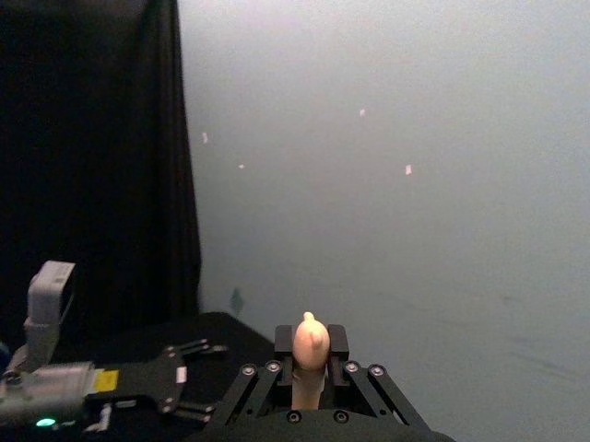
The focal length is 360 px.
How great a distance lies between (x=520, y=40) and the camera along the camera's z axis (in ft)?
1.165

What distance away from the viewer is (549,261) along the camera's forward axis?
354mm

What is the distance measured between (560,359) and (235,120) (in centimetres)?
69.6

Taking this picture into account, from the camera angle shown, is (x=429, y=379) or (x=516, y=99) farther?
(x=429, y=379)

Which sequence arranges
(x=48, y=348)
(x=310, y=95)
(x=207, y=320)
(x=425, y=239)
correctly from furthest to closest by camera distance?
(x=207, y=320)
(x=310, y=95)
(x=425, y=239)
(x=48, y=348)

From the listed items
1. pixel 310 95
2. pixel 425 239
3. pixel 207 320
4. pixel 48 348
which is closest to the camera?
pixel 48 348

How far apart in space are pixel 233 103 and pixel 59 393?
0.631 meters

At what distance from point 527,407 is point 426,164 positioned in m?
0.290

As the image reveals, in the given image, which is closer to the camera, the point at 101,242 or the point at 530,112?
the point at 530,112

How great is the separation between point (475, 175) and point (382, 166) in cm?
13.0

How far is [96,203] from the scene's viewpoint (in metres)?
0.906

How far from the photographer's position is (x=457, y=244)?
1.402 ft

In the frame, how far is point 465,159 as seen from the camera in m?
0.411

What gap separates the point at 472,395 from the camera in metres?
0.429

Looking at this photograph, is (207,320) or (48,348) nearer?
(48,348)

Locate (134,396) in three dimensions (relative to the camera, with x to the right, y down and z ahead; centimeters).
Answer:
(-16.5, 18.2, 37.3)

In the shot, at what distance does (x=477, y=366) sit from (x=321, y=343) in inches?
14.35

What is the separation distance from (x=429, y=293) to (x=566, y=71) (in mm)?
277

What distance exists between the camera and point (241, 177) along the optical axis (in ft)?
2.643

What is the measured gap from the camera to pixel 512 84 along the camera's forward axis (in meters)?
0.364

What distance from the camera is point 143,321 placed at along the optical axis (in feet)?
3.285

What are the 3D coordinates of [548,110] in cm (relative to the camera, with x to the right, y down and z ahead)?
(24.3, -10.6, 34.2)

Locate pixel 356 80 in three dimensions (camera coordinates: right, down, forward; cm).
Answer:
(9.2, -20.4, 52.4)
